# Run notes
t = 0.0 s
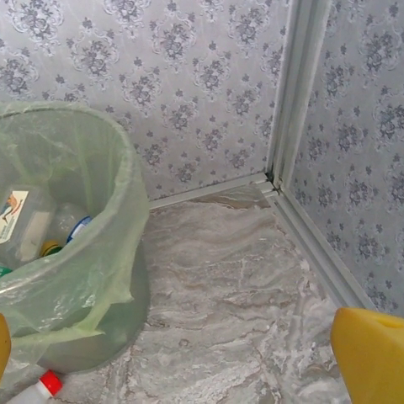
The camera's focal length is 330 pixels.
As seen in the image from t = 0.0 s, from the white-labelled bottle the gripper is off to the right.
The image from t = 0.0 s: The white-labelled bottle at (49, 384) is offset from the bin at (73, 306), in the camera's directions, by 0.081m left, 0.158m down and 0.171m forward.
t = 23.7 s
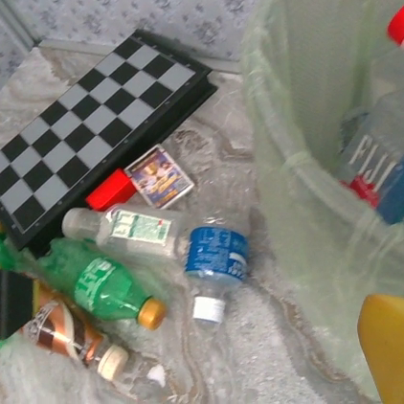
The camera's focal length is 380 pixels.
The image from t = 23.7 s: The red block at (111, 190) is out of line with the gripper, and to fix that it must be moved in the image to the right.
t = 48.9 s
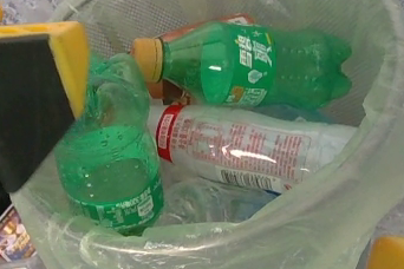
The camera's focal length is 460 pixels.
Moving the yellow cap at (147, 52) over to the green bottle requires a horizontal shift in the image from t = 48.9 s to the right.
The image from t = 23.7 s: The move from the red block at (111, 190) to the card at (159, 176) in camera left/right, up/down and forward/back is 0.062m right, 0.019m up and 0.002m forward.
